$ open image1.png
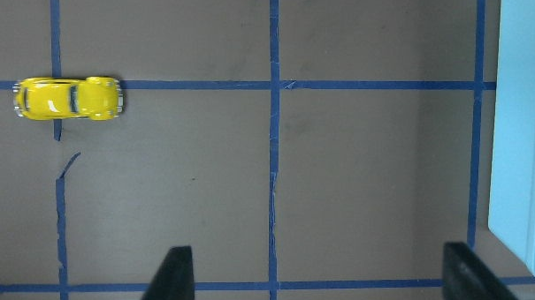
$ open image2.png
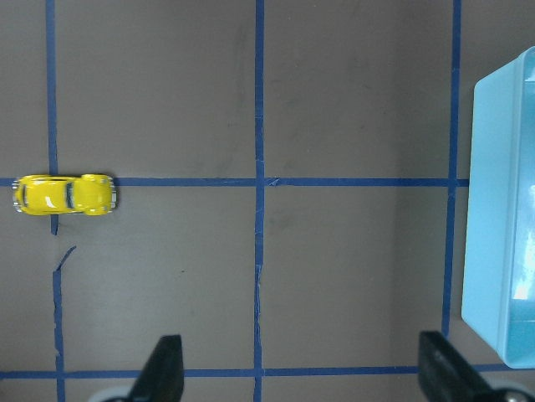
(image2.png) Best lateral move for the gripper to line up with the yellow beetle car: left.
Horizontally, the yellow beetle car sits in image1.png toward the left.
